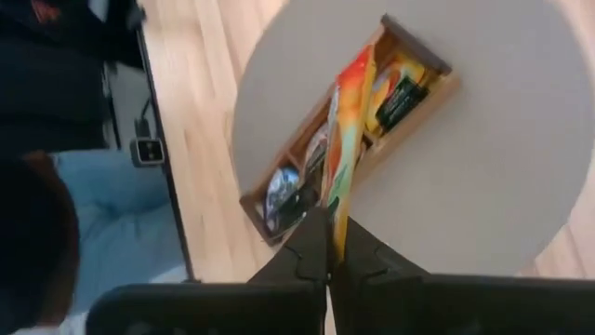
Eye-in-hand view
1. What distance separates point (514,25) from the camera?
24.5 centimeters
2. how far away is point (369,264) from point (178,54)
52.7 centimeters
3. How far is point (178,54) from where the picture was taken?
49.9 centimeters
